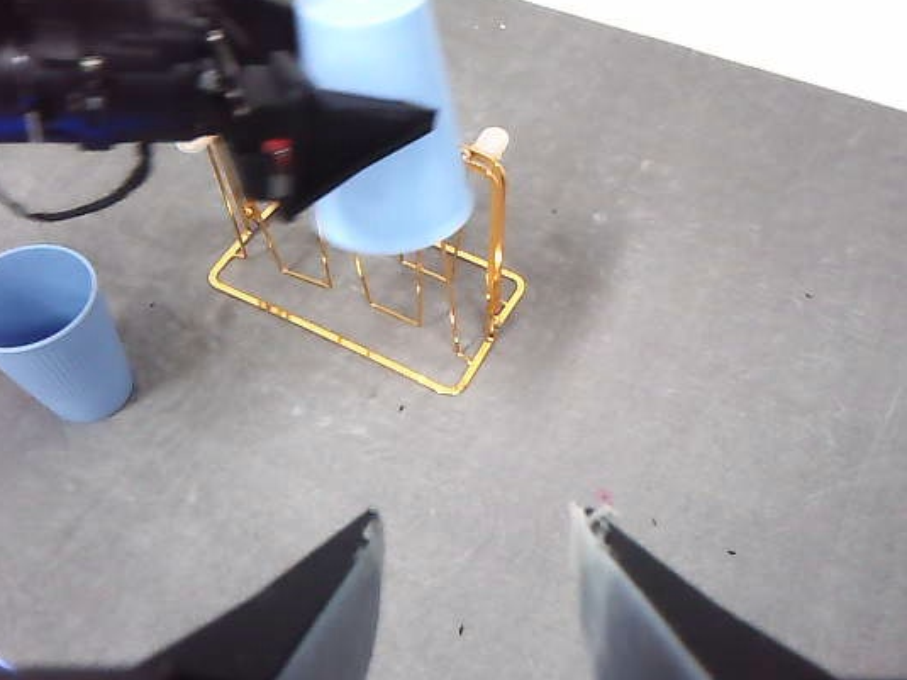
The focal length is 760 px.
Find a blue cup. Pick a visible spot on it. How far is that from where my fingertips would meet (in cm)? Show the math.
Where the fingertips would meet: at (490, 528), depth ≈ 13.4 cm
Blue cup: at (31, 311), depth ≈ 50.9 cm
Ahead = object depth - fingertip depth = 50.9 - 13.4 = 37.5 cm
Right of the fingertips ≈ -30.5 cm
Down from the fingertips ≈ -7.2 cm
Distance = √(ahead² + right² + down²) = √(37.5² + (-30.5)² + (-7.2)²) = 48.9 cm
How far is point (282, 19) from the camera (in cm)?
33.0
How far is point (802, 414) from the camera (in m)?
0.568
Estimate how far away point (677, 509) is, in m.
0.523
